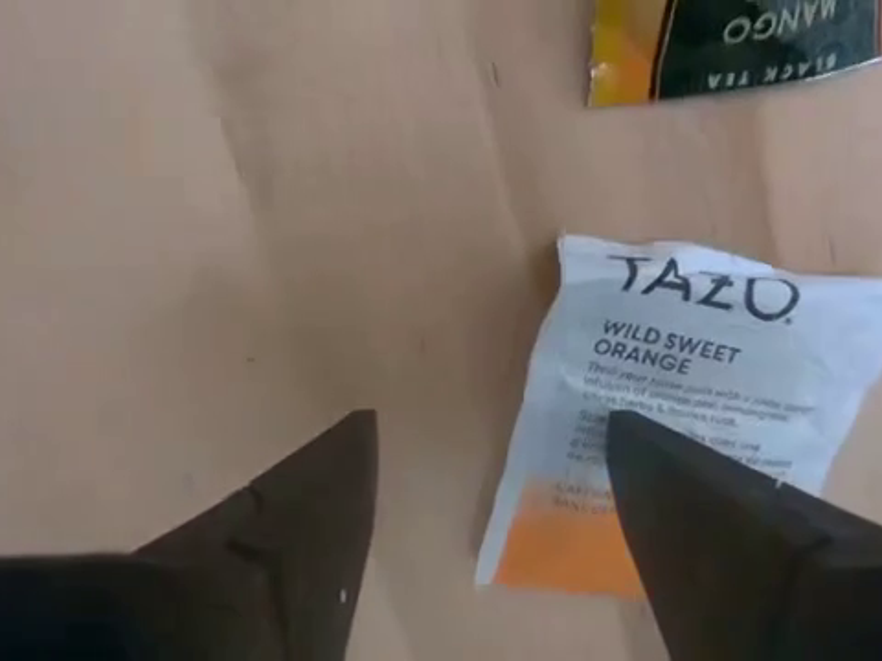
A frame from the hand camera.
* **end effector tip to the orange-and-dark sachet at x=759, y=43 distance:** 3 inches
* **L/R of the white sachet at x=706, y=414 w.r.t. gripper:** Right
